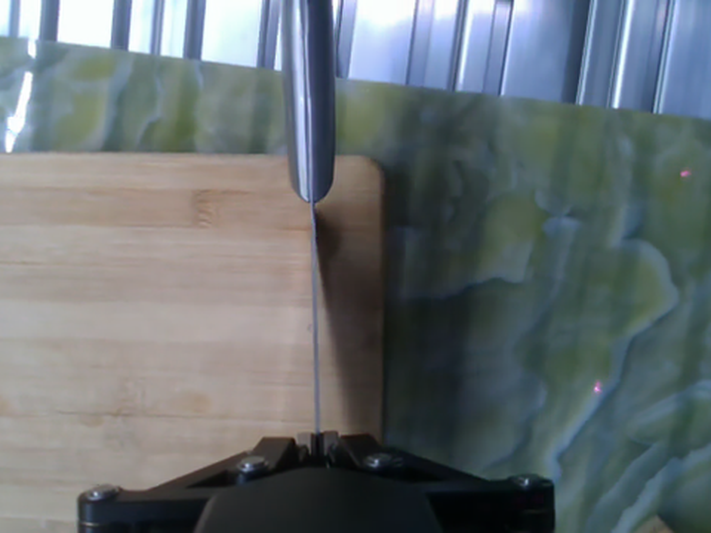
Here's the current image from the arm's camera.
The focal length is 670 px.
1. how far is point x=34, y=233 from point x=334, y=199 in real life
15.9 cm
2. Report the point-to-point distance between point x=99, y=404 and point x=388, y=279.
16.9 cm
3. What's the distance from my viewpoint to point x=34, y=233?
34.8 cm
4. What's the range from the camera to point x=99, y=404?
35.5 cm
5. Point x=618, y=489 is how far from point x=661, y=270?
11.9 cm
6. What distance is point x=661, y=270 from the camera at?
35.5 cm
